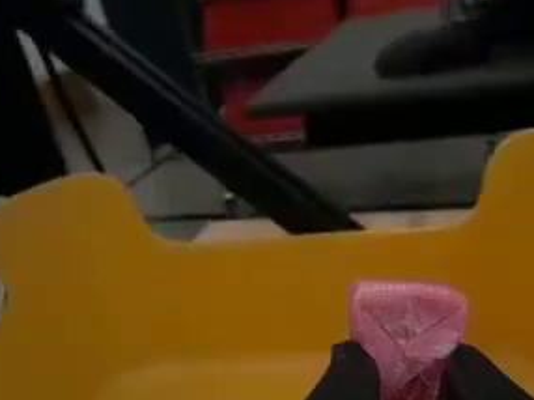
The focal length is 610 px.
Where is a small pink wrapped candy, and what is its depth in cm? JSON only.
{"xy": [407, 337], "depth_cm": 9.9}
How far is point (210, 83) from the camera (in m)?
2.263
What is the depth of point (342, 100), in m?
0.601
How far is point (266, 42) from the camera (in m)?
2.180
